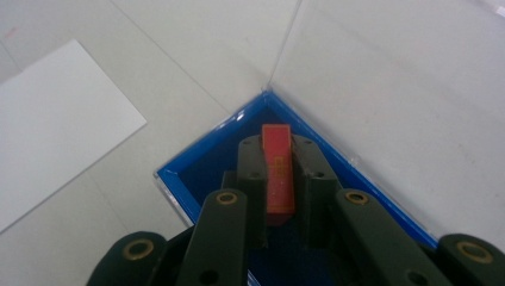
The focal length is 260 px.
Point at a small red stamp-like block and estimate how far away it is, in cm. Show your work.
Location: (275, 134)
Edge pixels: (276, 124), (280, 225)
Size in the image = √((280 - 276)² + (225 - 124)²) = 101 px
Real size ≈ 4.1 cm
Distance from the camera = focal length × real size / size in the image = 260 × 4.1 / 101 = 10.6 cm
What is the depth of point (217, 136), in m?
0.147
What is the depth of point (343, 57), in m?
0.188
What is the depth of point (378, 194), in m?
0.129
